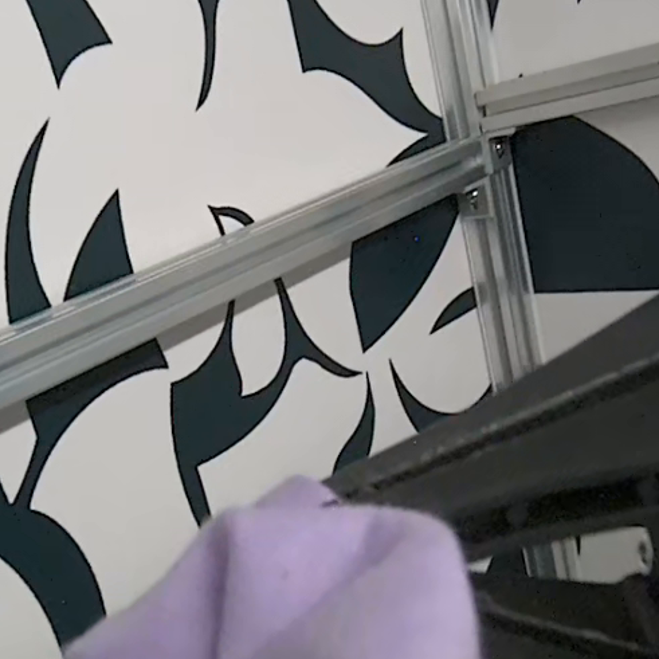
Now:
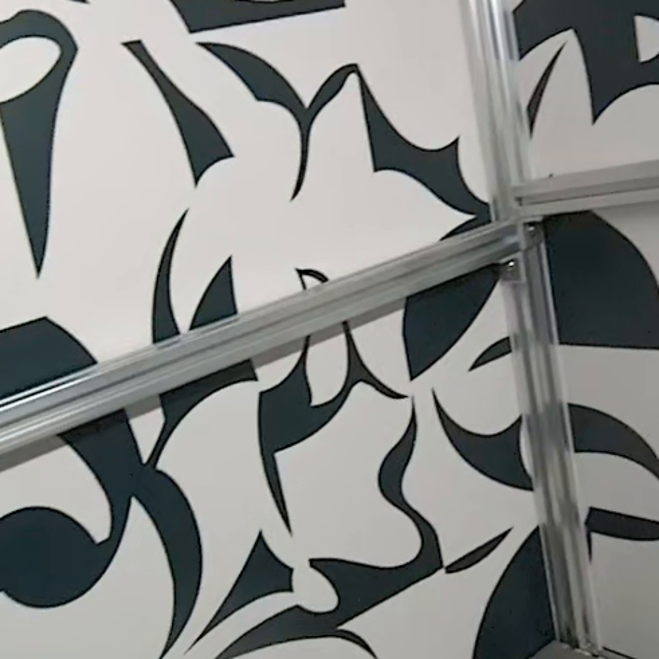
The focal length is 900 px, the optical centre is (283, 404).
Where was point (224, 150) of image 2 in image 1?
[97, 33]
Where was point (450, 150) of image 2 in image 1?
[393, 46]
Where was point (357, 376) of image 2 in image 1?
[298, 351]
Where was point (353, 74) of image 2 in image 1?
out of view
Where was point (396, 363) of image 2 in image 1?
[345, 330]
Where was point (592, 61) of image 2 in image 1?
out of view
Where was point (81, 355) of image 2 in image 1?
out of view
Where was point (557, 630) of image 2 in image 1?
hidden
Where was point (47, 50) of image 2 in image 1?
out of view
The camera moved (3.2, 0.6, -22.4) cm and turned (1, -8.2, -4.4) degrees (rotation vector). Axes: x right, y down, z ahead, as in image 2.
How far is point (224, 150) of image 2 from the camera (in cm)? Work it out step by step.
Same point in image 1: (97, 33)
Lens distortion: small, but non-square pixels can throw off triangulation
Depth ~ 72.9 cm
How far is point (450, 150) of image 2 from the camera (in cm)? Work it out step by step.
Same point in image 1: (393, 46)
Lens distortion: small, but non-square pixels can throw off triangulation
Depth ~ 87.4 cm
